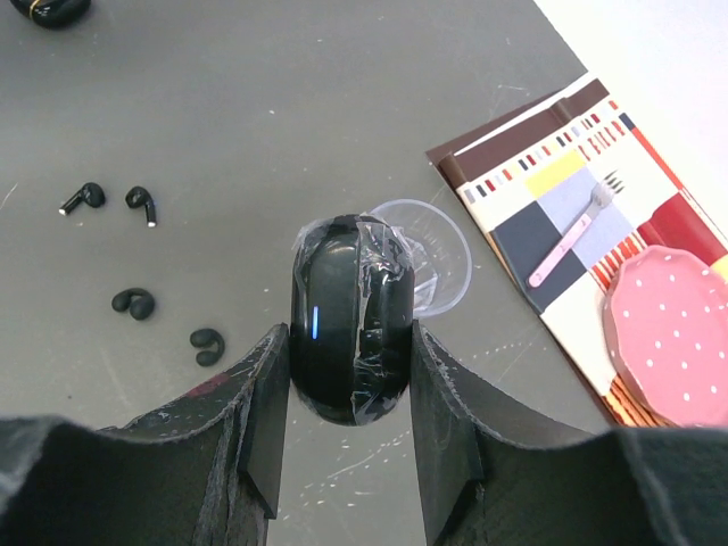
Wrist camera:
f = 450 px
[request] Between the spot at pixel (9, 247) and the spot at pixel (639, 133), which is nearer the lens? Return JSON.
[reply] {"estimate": "spot at pixel (9, 247)"}
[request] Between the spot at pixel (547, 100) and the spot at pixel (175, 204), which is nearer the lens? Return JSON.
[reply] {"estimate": "spot at pixel (175, 204)"}
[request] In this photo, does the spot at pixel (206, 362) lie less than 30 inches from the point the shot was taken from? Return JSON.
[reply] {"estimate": true}
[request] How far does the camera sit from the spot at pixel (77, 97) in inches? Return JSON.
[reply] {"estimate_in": 13.9}
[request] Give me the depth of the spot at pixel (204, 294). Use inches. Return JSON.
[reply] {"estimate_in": 13.2}
